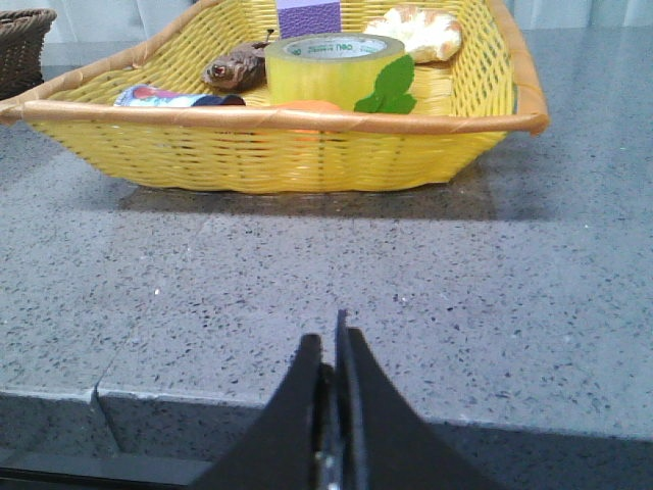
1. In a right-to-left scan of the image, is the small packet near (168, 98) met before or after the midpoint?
after
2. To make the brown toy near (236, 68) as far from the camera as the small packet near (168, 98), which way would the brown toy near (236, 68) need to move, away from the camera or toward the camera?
toward the camera
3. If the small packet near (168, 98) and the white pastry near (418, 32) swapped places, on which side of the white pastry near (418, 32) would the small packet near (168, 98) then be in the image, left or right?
right
